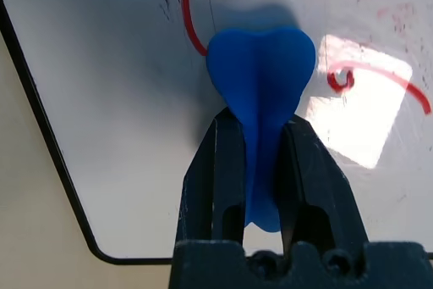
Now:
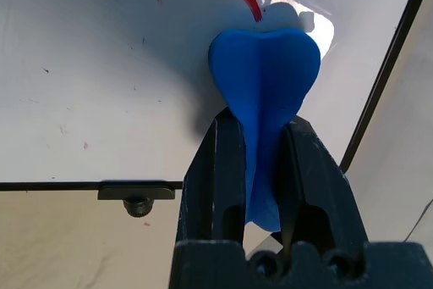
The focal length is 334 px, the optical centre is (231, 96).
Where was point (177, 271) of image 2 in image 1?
on the gripper
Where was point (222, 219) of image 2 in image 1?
on the gripper
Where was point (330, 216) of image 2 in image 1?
on the gripper
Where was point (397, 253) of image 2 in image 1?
on the gripper
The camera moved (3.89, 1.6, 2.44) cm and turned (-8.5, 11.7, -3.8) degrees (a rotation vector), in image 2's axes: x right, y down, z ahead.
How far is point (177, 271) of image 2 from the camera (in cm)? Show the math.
Match in image 1: it moves with the camera, so can't triangulate
Estimated depth ~ 5.8 cm
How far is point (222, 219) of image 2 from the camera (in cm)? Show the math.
Match in image 1: it moves with the camera, so can't triangulate
Estimated depth ~ 7.4 cm
